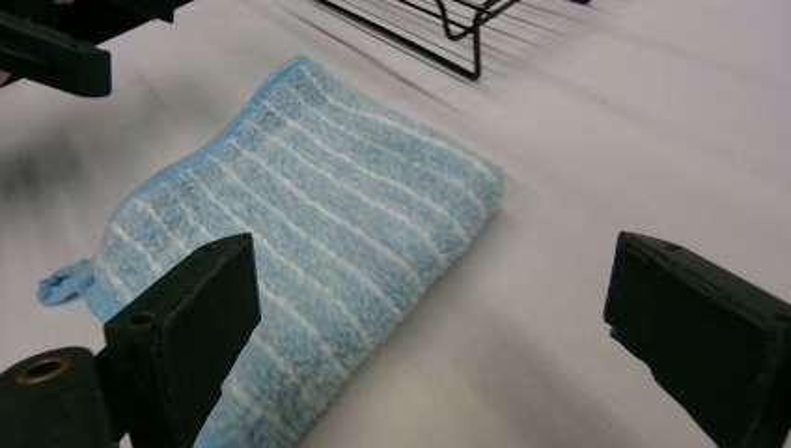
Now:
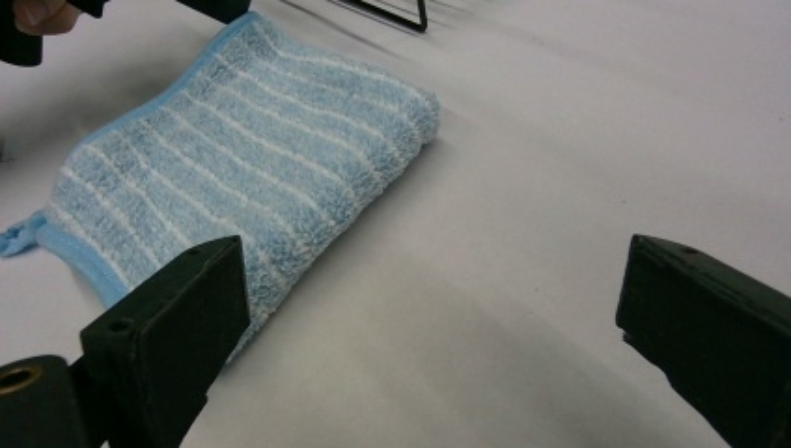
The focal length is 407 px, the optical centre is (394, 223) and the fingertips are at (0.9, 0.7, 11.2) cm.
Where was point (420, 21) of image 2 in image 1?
[474, 69]
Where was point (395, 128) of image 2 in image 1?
[461, 206]
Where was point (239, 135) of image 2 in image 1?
[292, 195]
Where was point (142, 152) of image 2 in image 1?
[190, 206]
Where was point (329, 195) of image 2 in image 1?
[394, 280]
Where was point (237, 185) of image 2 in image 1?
[292, 255]
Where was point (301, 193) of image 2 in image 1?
[363, 275]
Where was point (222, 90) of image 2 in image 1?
[271, 141]
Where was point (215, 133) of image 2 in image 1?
[266, 191]
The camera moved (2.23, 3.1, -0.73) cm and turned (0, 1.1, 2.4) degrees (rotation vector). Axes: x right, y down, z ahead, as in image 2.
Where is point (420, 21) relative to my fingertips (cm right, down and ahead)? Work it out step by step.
Same point in image 1: (474, 69)
Lens distortion: small
Corrected for the turn = (474, 69) rotated by (0, -1.1, -2.4) degrees = (459, 66)
Disparity in y = 66 - 21 = 45 px
Pixels from centre = 66 - 223 = -157 px
Depth = (focal length * move down - pixels from centre * move ahead) / disparity = (407 * 3.1 - (-157) * (-0.73)) / 45 = (1261.7 - 114.61) / 45 = 1147.09 / 45 = 25.5 cm
Right of the camera = (x - centre x) * depth / focal length = (420 - 394) * 25.5 / 407 = 1.6 cm
Down from the camera = (y - centre y) * depth / focal length = (21 - 223) * 25.5 / 407 = -12.7 cm
From the fingertips = (right, down, depth) - fingertips = (1.6, -12.7, 25.5) - (0.9, 0.7, 11.2) = (0.7, -13.4, 14.3) cm
Is that point where the fingertips would close? no
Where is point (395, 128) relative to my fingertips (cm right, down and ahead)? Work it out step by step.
Same point in image 1: (461, 206)
Lens distortion: small
Corrected for the turn = (461, 206) rotated by (0, -1.1, -2.4) degrees = (452, 203)
Disparity in y = 203 - 128 = 75 px
Pixels from centre = 203 - 223 = -20 px
Depth = (focal length * move down - pixels from centre * move ahead) / disparity = (407 * 3.1 - (-20) * (-0.73)) / 75 = (1261.7 - 14.6) / 75 = 1247.1 / 75 = 16.6 cm
Right of the camera = (x - centre x) * depth / focal length = (395 - 394) * 16.6 / 407 = 0.0 cm
Down from the camera = (y - centre y) * depth / focal length = (128 - 223) * 16.6 / 407 = -3.9 cm
From the fingertips = (right, down, depth) - fingertips = (0.0, -3.9, 16.6) - (0.9, 0.7, 11.2) = (-0.9, -4.6, 5.4) cm
Is that point where the fingertips would close? no
